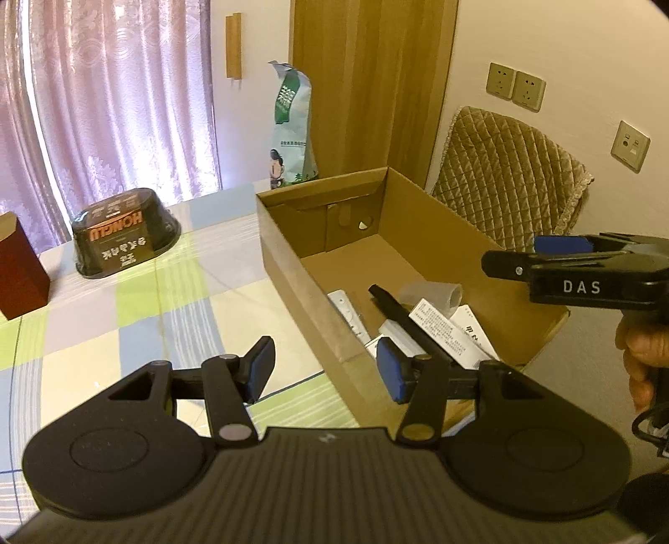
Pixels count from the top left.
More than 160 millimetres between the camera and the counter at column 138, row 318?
yep
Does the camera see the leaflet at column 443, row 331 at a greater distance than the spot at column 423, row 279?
nope
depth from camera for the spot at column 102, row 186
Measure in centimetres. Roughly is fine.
111
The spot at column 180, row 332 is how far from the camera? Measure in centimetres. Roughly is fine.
37
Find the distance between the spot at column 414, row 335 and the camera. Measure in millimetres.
334
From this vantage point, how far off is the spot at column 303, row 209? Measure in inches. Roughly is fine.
17
